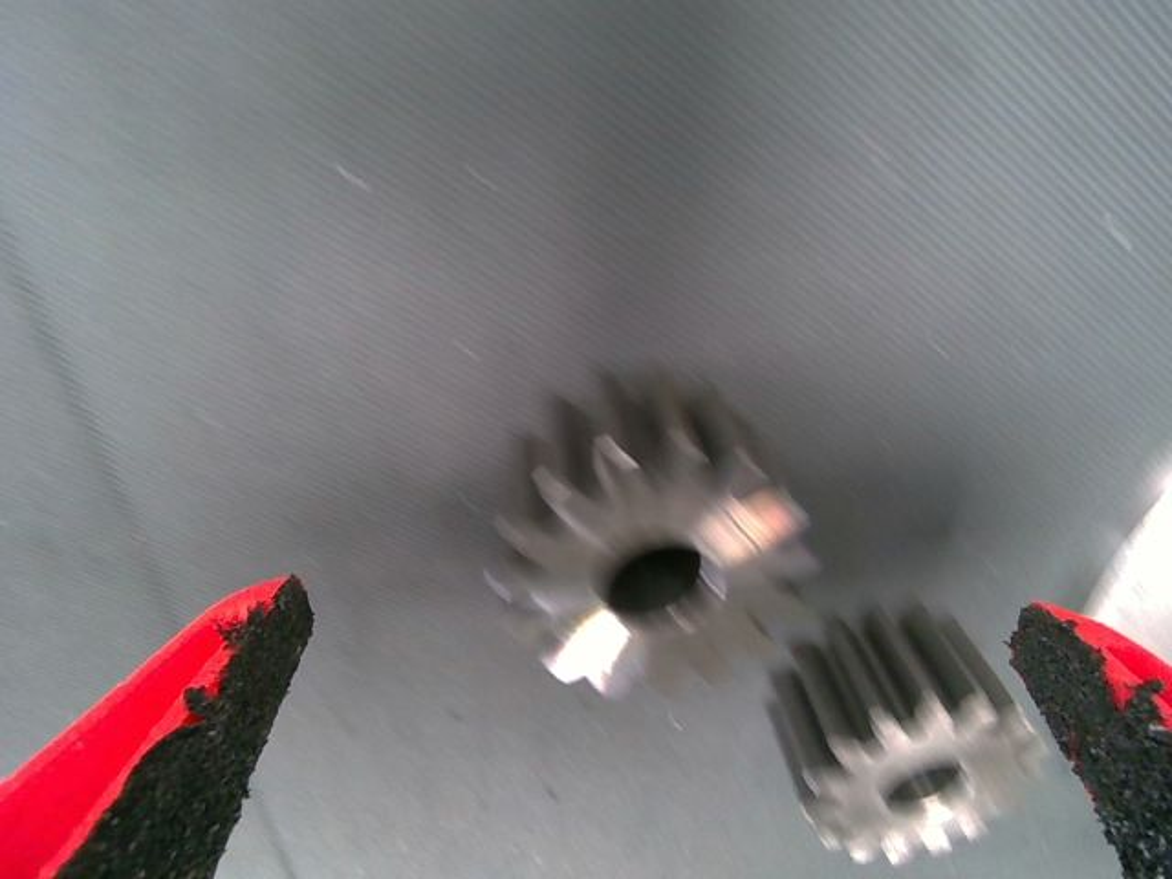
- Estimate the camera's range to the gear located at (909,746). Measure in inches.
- 4.5 inches.
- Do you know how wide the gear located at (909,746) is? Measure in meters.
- It's about 0.040 meters across.
